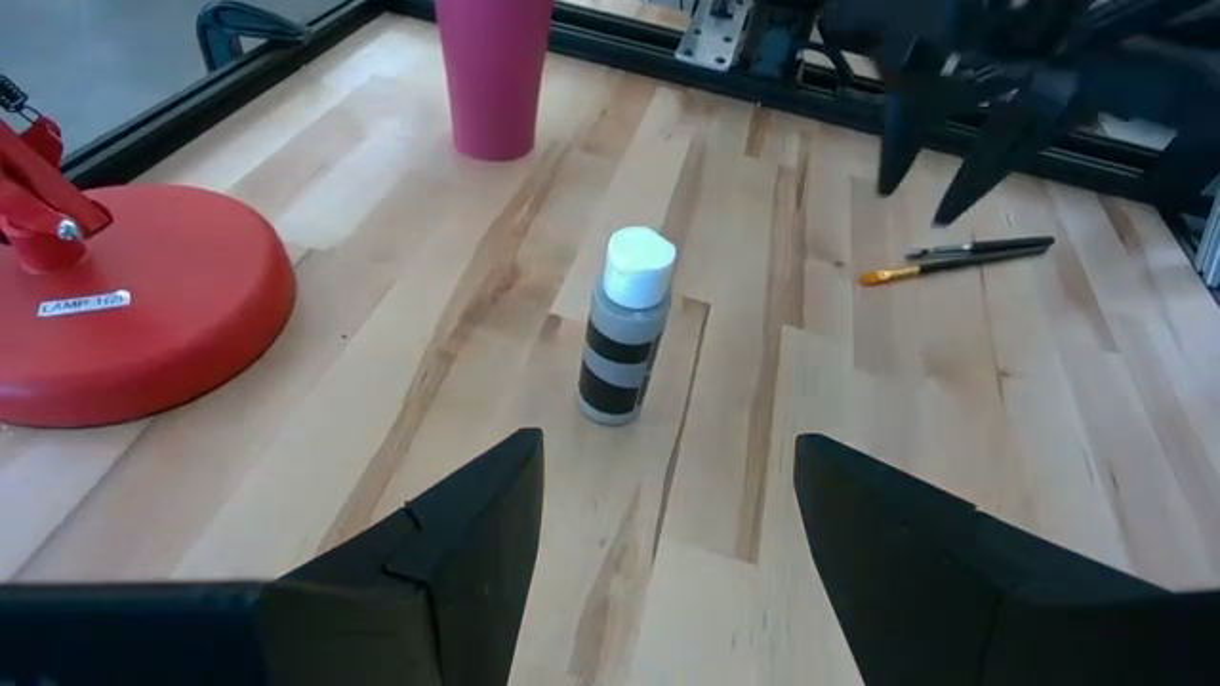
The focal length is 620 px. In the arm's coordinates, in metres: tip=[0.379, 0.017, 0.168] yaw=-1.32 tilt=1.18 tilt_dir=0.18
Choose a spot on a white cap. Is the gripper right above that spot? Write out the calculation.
White cap: at (639, 267)
Spot straight below the gripper: below the picture
Offset right in the picture ≈ 0.007 m
Offset up in the picture ≈ 0.125 m
Picture right, in the arm's axes = (cos(yaw), sin(yaw)) = (cos(-1.32), sin(-1.32)) = (0.248, -0.969)
Picture up, in the arm's axes = (-sin(yaw), cos(yaw)) = (0.969, 0.248)
Move = offset right × picture right + offset up × picture up = 0.007 × (0.248, -0.969) + 0.125 × (0.969, 0.248) = (0.123, 0.024) m
Target = tip + move = (0.379, 0.017) + (0.123, 0.024) = (0.502, 0.041) m
Distance to move = √(0.123² + 0.024²) = 0.125 m
Lined up (within 0.02 m)? 0.125 ≥ 0.02, so no
